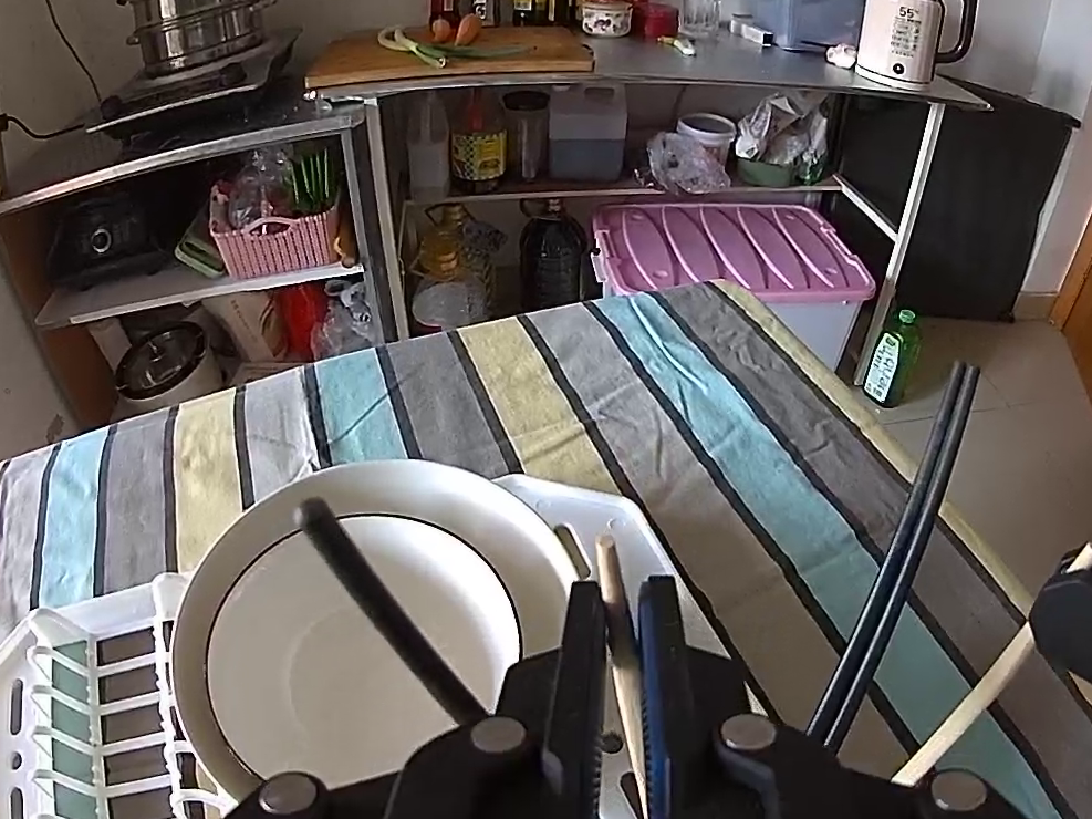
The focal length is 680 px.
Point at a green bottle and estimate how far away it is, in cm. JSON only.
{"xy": [894, 354], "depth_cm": 141.8}
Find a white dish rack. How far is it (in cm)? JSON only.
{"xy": [102, 758], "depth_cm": 22.1}
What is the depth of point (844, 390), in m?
0.446
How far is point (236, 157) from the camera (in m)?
0.981
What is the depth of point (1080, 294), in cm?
171.5
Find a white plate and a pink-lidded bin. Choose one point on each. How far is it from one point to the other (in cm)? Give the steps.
White plate: pixel (526, 559), depth ≈ 24.3 cm
Pink-lidded bin: pixel (783, 254), depth ≈ 133.8 cm
Difference across the image ≈ 54.5 cm
Depth difference = 133.8 - 24.3 = 109.5 cm
Total distance = √(difference across the image² + depth difference²) = √(54.5² + 109.5²) = 122.3 cm
